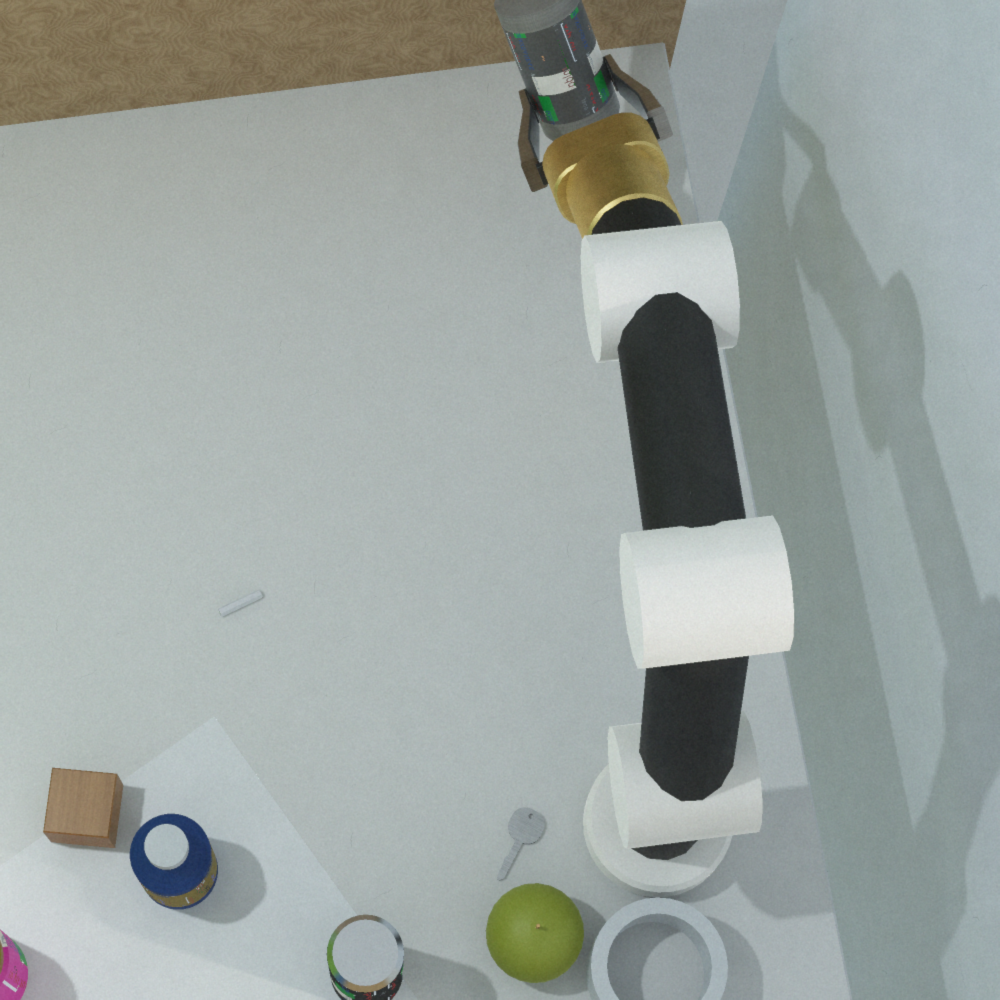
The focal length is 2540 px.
How far from the camera would you say the can at (x=365, y=959) is? A rough figure will do. Answer in a sentence. -> It's roughly 1.7 m from the lens.
the depth at the surface at (x=679, y=91)? A rough figure will do. Tell me briefly. -> Close to 3.0 m.
Tell me how far it is between the bottle at (x=174, y=861) and the block at (x=83, y=807). A rough figure will do. Tell me briefly. -> Approximately 0.1 m.
Do you think the surface at (x=848, y=347) or the bottle at (x=174, y=861) is closer to the camera? Answer in a sentence. -> The bottle at (x=174, y=861) is nearer.
How far off is the block at (x=83, y=807) from whoever took this picture? A rough figure will do. Answer in a sentence. -> It's 1.8 m away.
